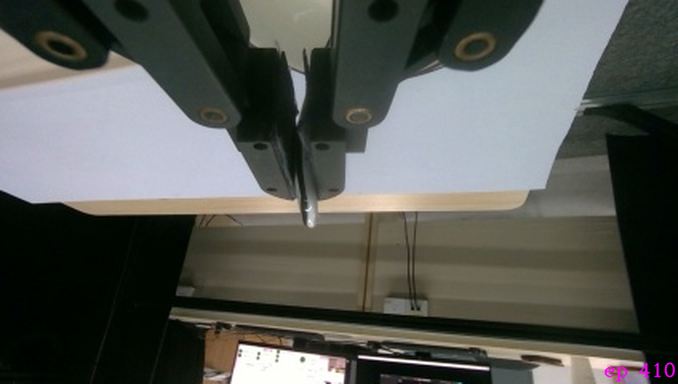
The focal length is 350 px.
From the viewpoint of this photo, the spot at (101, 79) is 11.4 inches away.
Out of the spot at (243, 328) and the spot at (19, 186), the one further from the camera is the spot at (243, 328).
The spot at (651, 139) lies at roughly 41.2 inches from the camera.
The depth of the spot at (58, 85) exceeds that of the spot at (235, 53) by 9.2 inches.
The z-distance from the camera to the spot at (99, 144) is 15.5 inches.
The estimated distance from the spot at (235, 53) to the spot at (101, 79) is 11.4 inches.
